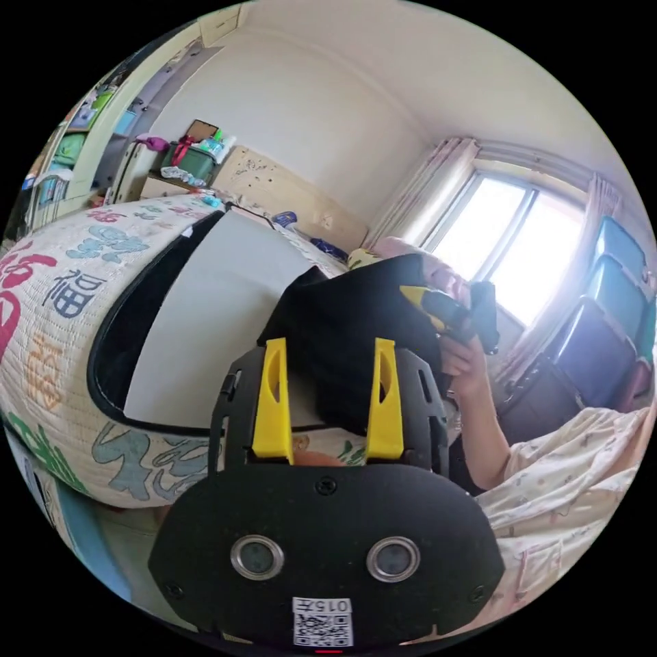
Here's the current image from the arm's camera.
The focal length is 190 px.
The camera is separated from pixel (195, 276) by 9.8 in.
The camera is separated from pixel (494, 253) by 78.4 in.
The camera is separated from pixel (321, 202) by 113.2 in.
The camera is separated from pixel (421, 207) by 97.0 in.
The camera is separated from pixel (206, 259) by 12.4 in.
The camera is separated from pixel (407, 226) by 103.6 in.
